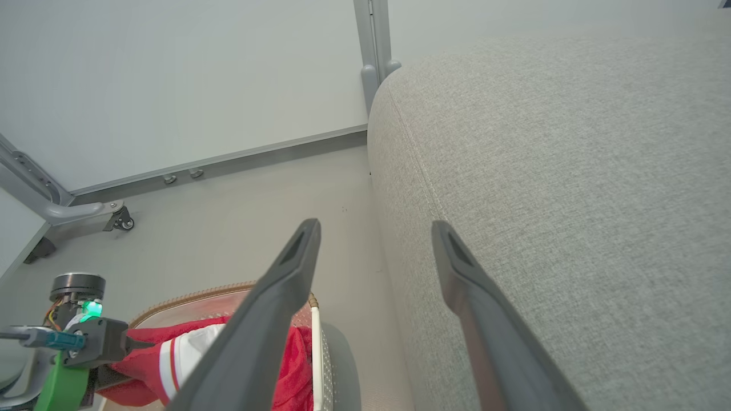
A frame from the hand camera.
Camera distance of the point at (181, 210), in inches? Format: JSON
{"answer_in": 31}
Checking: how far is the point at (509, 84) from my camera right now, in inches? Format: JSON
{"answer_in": 11}
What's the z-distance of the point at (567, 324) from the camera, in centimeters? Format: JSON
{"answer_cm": 14}
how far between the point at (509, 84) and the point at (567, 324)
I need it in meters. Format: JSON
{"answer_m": 0.23}
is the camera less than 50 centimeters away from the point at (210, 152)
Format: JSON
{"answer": false}
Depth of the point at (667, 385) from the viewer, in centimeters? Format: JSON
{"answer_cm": 11}
